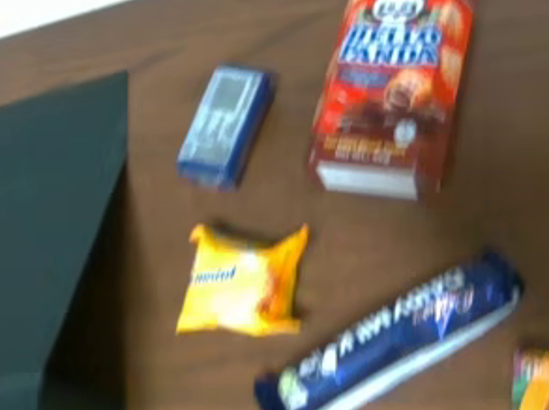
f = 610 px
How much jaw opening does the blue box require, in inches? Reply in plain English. roughly 1.6 inches
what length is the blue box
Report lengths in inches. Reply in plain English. 3.2 inches or so.
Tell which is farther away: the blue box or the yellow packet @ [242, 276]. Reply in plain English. It's the blue box.
